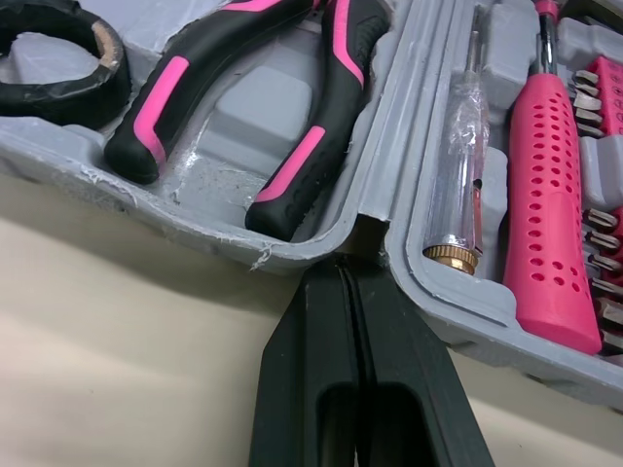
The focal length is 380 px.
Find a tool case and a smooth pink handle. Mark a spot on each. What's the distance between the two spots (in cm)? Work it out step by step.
Tool case: at (245, 125), depth ≈ 10.3 cm
Smooth pink handle: at (546, 274), depth ≈ 9.1 cm
Offset across the image ≈ 8.5 cm
Depth offset = 10.3 − 9.1 = 1.2 cm
Straight-line distance = √(offset across the image² + depth offset²) = √(8.5² + 1.2²) = 8.6 cm
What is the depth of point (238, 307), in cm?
9.1
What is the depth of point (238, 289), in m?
0.092
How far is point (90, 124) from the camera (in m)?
0.092
